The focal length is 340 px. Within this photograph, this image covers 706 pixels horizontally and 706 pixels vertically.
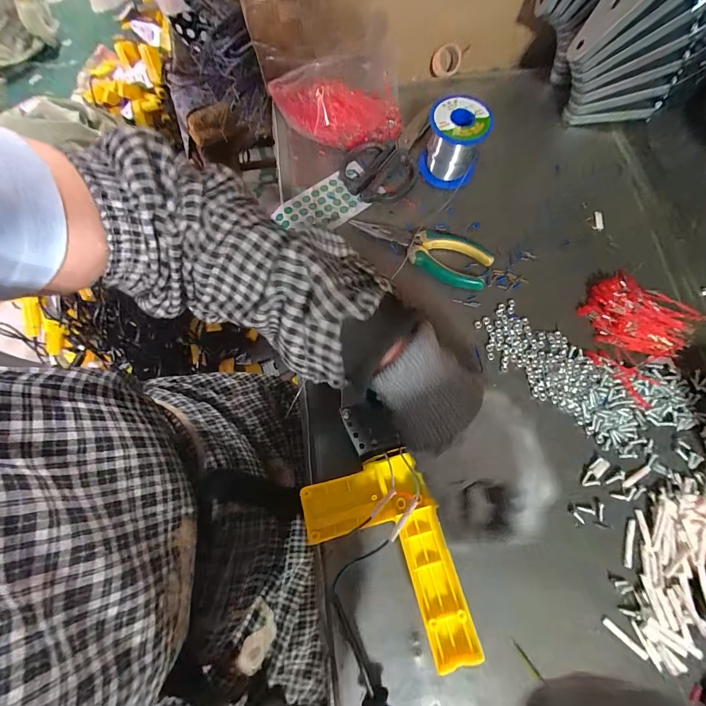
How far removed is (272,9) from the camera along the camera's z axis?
1.259ft

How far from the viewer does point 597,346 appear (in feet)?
1.126

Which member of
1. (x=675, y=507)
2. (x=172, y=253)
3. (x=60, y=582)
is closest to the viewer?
(x=60, y=582)

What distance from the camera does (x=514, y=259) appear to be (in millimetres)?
370

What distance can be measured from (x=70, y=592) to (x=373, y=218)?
37.9cm

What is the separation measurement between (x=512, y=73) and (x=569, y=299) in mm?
331

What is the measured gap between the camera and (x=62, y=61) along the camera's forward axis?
190.7cm

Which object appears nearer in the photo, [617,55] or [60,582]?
[60,582]

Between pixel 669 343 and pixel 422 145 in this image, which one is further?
pixel 422 145

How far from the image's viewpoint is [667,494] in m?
0.299

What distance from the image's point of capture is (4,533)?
0.453 feet

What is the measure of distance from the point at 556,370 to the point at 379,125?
342mm

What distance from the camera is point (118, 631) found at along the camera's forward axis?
166mm

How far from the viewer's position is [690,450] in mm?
313

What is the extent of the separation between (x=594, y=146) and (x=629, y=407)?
32.8 centimetres

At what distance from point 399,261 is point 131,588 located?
1.088 feet

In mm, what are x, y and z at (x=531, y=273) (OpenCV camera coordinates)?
(191, -85, 367)

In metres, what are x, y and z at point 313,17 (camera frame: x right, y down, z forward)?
(-0.044, -0.367, 0.376)

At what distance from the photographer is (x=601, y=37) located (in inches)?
13.47

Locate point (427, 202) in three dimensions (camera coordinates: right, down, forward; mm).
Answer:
(85, -171, 392)

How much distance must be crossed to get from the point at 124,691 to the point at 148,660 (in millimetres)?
16

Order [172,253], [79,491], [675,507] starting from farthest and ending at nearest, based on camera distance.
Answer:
[675,507] → [172,253] → [79,491]

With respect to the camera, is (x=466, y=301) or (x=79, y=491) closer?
(x=79, y=491)
